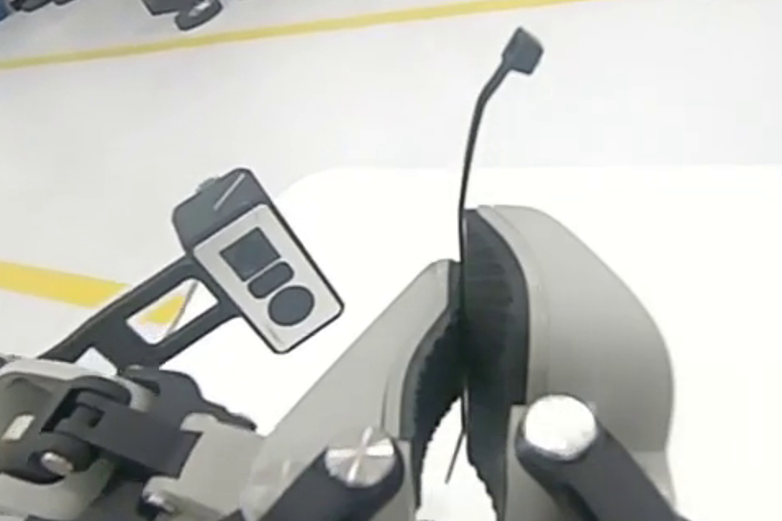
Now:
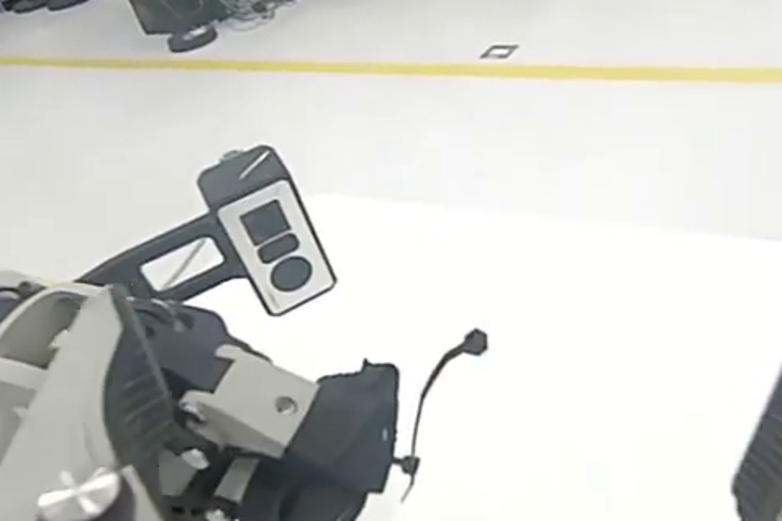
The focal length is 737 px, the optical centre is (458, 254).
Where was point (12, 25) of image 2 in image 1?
[23, 25]
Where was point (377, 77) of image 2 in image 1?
[388, 28]
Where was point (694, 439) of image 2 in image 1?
[749, 403]
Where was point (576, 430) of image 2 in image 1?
hidden
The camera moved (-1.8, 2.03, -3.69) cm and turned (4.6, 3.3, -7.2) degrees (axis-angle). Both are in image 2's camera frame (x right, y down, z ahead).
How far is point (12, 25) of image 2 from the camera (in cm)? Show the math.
In image 1: (23, 25)
Lens distortion: small
Without the rotation = (23, 25) rotated by (-4.6, -3.3, 7.2) degrees = (5, 26)
Shift in x = 5 − 12 = -7 px, too small to triangulate
Estimated depth ≈ 471.7 cm
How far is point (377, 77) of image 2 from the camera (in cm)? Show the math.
In image 1: (388, 28)
Lens distortion: small
Without the rotation = (388, 28) rotated by (-4.6, -3.3, 7.2) degrees = (372, 81)
Shift in x = 372 − 377 = -5 px, too small to triangulate
Estimated depth ≈ 285.0 cm
